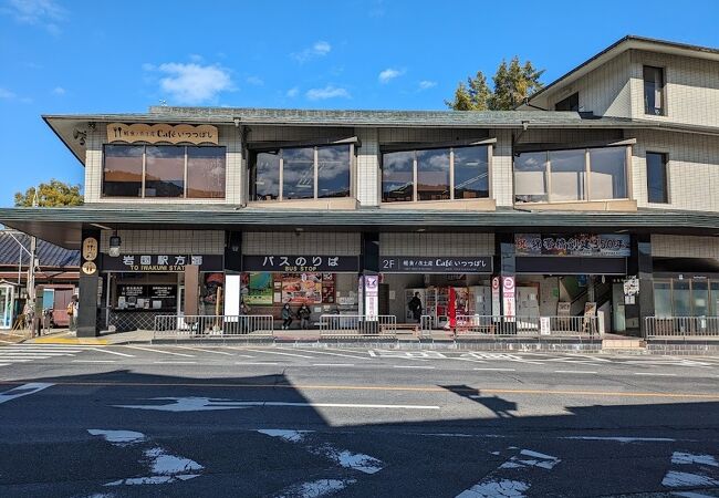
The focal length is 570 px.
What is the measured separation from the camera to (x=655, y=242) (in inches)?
952

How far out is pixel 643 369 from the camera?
15.6m

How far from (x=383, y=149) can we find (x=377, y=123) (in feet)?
4.57

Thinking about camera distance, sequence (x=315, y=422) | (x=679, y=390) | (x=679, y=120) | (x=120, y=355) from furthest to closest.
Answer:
(x=679, y=120) > (x=120, y=355) > (x=679, y=390) > (x=315, y=422)

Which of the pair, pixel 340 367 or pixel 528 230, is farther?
pixel 528 230

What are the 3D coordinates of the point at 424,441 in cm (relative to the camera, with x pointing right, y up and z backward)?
(83, -245, -733)

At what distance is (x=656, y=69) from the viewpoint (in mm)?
25094

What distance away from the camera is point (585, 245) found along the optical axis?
23.8 meters

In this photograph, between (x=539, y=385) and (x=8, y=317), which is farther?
(x=8, y=317)

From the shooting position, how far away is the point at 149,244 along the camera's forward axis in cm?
2350

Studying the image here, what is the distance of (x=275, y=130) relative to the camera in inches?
961

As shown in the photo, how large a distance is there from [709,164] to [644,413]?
800 inches

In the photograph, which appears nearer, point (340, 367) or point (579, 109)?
point (340, 367)

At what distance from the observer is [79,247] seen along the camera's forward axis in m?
30.6

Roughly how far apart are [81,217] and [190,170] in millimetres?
4875

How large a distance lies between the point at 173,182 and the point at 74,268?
11523 mm

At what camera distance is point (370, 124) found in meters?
23.5

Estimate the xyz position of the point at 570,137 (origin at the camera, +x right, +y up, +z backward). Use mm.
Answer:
(9163, 4834, -24938)

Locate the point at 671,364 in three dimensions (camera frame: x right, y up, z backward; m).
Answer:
(9.31, -3.44, -17.08)

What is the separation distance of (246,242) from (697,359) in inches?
672

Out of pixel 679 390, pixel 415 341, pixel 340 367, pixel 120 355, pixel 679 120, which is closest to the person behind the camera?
pixel 679 390

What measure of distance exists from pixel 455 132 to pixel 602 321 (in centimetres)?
970

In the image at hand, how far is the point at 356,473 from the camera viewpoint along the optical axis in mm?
6004
